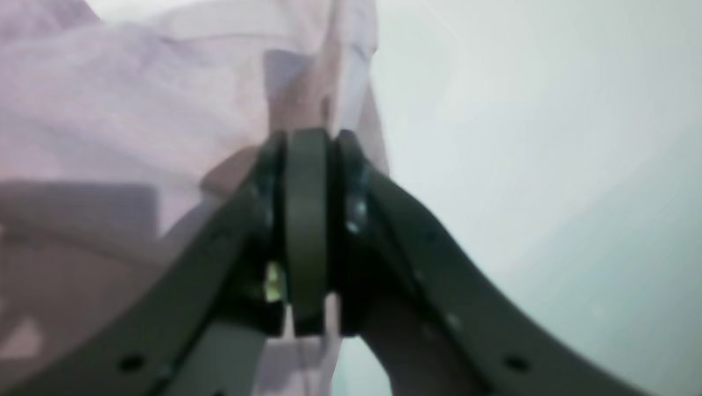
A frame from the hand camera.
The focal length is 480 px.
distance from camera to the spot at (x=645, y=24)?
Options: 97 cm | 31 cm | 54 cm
31 cm
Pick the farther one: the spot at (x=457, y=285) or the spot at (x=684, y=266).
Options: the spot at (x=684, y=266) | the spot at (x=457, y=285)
the spot at (x=684, y=266)
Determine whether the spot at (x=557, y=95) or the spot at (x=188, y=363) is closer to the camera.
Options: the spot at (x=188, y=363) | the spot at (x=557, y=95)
the spot at (x=188, y=363)
